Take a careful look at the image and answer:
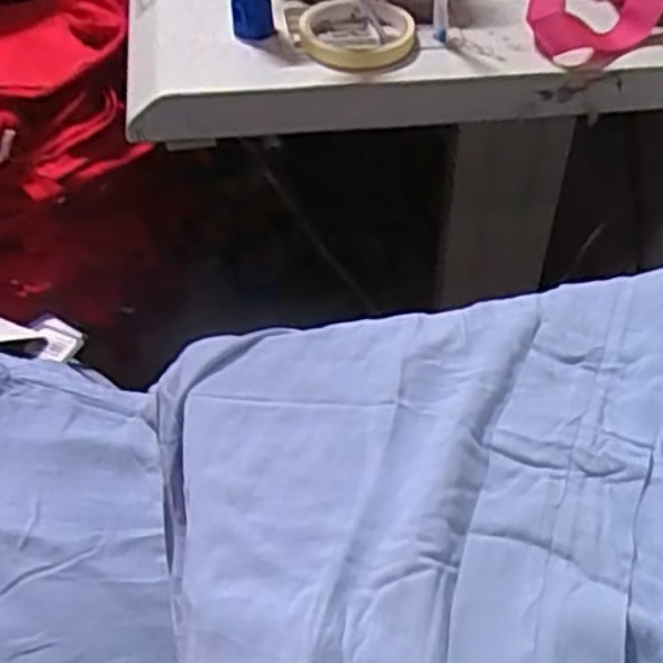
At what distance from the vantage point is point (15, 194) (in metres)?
0.817

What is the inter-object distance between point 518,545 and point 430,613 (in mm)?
61

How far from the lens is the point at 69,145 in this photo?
814mm

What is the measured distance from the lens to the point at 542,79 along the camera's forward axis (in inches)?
26.60

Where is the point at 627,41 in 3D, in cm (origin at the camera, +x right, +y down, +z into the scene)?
(25.6, -24.6, 71.0)

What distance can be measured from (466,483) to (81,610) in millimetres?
294

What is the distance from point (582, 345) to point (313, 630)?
22.3 centimetres

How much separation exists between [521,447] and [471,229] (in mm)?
541

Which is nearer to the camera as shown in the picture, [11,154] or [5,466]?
[5,466]

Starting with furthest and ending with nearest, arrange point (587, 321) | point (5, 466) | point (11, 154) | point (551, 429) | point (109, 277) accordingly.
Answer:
point (109, 277), point (11, 154), point (5, 466), point (587, 321), point (551, 429)

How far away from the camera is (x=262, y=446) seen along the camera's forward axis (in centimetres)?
41.5

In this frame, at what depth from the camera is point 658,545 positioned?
361 millimetres

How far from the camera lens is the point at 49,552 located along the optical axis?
1.814ft

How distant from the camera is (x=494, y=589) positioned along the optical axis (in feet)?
1.168

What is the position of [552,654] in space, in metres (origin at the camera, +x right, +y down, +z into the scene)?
(0.094, 0.137, 0.325)

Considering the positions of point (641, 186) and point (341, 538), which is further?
point (641, 186)

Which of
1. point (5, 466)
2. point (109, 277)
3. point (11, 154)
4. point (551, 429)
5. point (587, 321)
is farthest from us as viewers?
point (109, 277)

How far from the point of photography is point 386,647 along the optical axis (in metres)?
0.334

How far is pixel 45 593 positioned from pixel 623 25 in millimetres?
635

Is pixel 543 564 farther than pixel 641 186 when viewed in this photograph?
No

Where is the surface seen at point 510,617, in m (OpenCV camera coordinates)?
(0.080, 0.128, 0.344)

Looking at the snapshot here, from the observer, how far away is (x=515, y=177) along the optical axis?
858mm

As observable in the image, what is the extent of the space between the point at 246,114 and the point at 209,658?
0.454 metres
